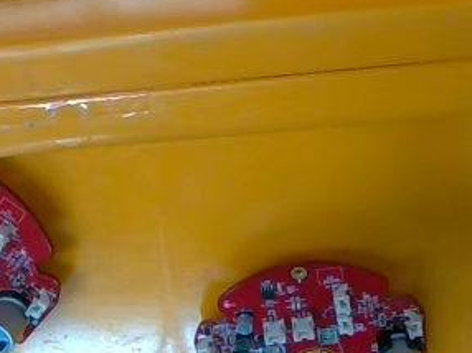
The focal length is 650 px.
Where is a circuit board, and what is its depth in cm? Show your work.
Location: (271, 322)
Opposite edges: (195, 343), (424, 343)
Apparent size = 424 − 195 = 229 px
True size ≈ 9.0 cm
Depth = focal length × true size ÷ apparent size = 650 × 9.0 ÷ 229 = 25.5 cm
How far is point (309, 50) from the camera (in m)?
0.17
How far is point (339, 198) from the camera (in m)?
0.25
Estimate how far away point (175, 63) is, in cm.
16.7
